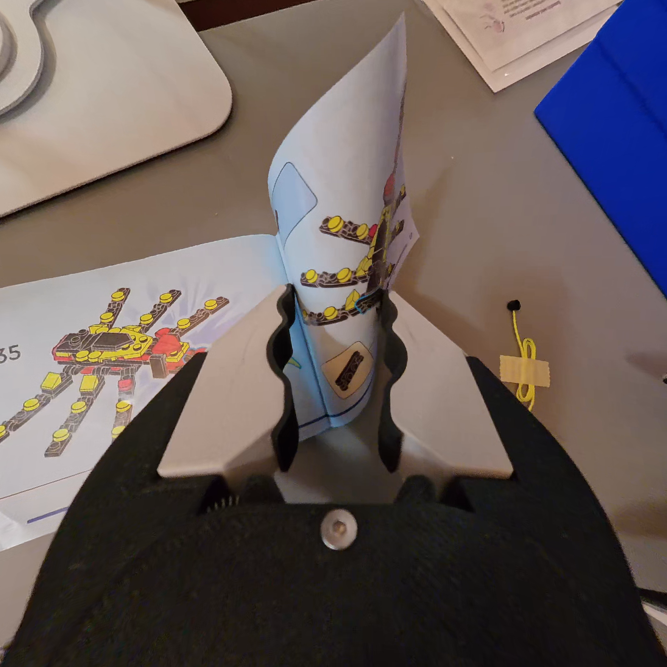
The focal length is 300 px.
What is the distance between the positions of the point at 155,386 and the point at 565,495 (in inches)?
6.08

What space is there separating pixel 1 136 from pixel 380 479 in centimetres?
24.6

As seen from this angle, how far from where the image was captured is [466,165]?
0.196 m

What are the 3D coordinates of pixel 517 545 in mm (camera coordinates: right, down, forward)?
(29, 33, 49)

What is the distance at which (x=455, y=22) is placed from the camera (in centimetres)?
20.8

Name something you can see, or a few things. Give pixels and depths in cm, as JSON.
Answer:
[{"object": "open instruction booklet", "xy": [98, 351], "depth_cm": 14.4}, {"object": "bagged paper", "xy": [523, 5], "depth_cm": 22.3}]

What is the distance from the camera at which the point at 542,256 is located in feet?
0.645

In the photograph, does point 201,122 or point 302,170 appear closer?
point 302,170

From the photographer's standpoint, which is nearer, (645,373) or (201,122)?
(201,122)

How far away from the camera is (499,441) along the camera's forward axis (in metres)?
0.068

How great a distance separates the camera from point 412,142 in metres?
0.190

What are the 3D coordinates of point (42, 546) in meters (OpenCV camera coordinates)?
(-0.118, 0.086, 0.132)

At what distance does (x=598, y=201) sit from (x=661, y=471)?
0.184m

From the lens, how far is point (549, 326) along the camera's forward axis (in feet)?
0.624

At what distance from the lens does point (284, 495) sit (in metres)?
0.151

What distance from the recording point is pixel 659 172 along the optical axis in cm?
17.0

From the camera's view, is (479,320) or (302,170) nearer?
(302,170)
